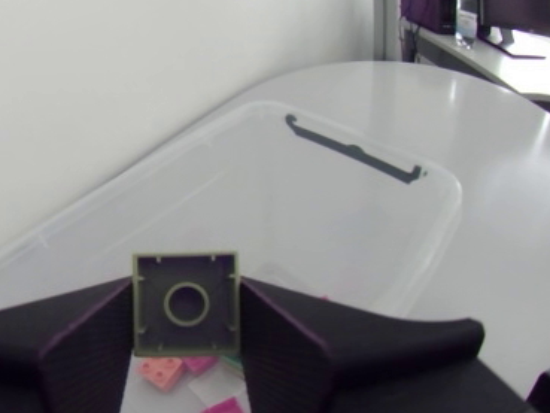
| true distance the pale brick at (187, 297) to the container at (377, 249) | 23.2 centimeters |
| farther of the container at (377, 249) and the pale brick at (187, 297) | the container |
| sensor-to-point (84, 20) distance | 36.3 centimeters |
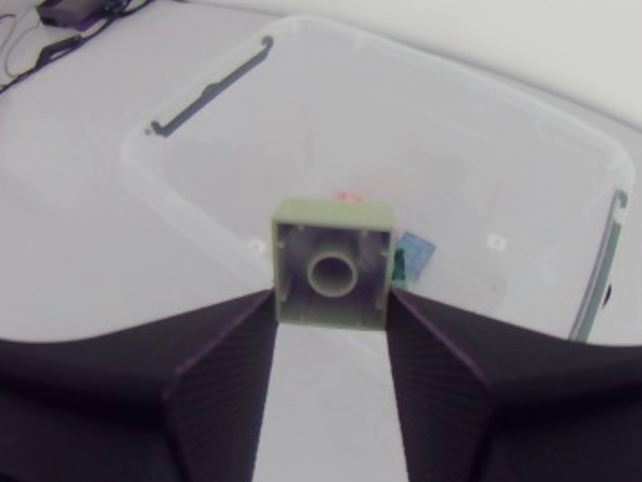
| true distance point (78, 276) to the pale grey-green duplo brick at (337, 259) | 39.6 centimeters |
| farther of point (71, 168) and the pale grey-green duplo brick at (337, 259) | point (71, 168) |
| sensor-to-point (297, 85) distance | 32.8 centimeters |
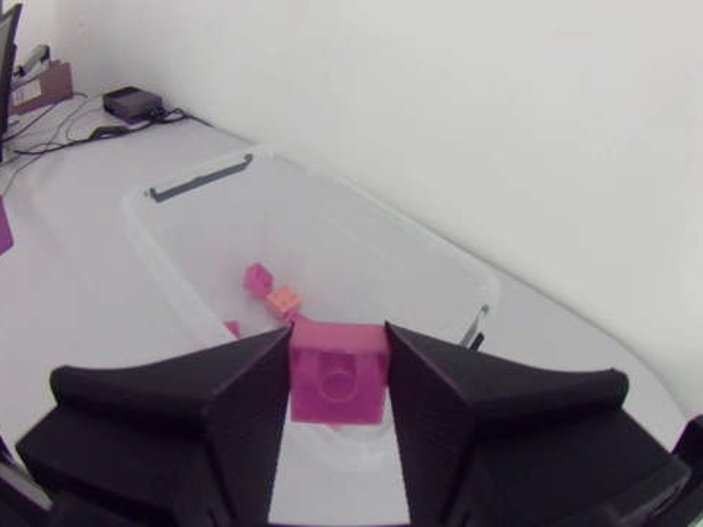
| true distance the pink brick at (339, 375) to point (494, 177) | 48.1 centimeters |
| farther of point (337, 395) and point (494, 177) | point (494, 177) |
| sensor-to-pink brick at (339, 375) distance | 9.7 centimeters |
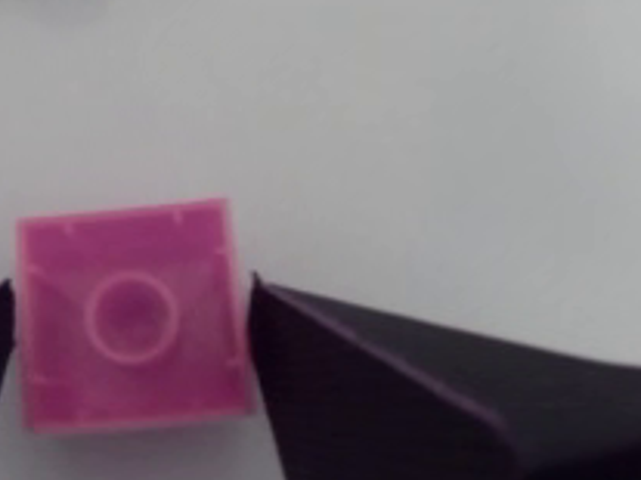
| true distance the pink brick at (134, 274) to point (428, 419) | 5.0 centimeters |
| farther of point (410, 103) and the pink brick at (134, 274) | point (410, 103) |
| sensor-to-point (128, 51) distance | 12.9 centimeters |
